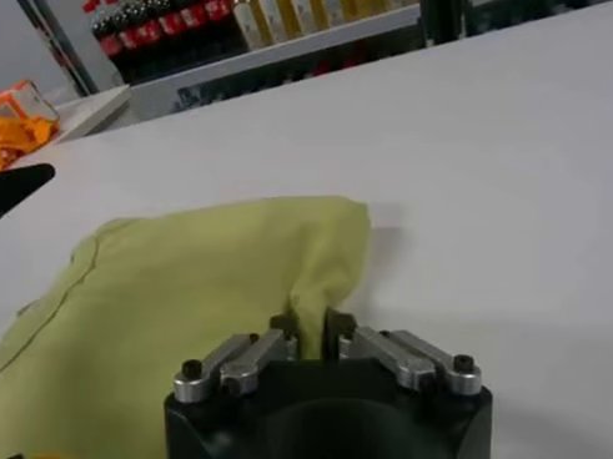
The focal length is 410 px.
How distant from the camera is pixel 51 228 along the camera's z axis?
0.43 metres

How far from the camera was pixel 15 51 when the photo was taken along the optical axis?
175.8cm

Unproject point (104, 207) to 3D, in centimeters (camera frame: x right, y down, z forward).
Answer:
(-21.5, -2.3, 43.2)

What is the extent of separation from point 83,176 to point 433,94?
43.8 centimetres

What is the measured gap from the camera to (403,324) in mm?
206

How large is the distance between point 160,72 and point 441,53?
935 millimetres

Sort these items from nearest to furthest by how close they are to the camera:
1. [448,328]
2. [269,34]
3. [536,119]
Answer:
[448,328] < [536,119] < [269,34]

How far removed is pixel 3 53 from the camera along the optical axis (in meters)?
1.78

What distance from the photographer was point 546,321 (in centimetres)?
18.3

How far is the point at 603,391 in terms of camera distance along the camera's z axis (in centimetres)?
15.4

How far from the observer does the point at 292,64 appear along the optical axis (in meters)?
1.25

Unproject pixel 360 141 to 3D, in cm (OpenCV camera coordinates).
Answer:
(4.7, -7.7, 36.0)

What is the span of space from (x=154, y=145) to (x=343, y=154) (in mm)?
290

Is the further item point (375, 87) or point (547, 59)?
point (375, 87)

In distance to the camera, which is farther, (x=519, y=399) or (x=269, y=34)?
(x=269, y=34)

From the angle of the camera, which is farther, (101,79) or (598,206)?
(101,79)

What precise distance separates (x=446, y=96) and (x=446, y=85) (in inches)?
0.85

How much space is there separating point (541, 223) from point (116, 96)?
2.981 feet

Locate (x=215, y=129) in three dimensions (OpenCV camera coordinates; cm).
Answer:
(-11.1, -12.2, 49.8)

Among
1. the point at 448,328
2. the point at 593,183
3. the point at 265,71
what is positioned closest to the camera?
the point at 448,328

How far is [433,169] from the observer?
0.29 metres

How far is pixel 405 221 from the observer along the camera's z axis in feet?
0.86

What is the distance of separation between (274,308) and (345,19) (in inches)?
35.04
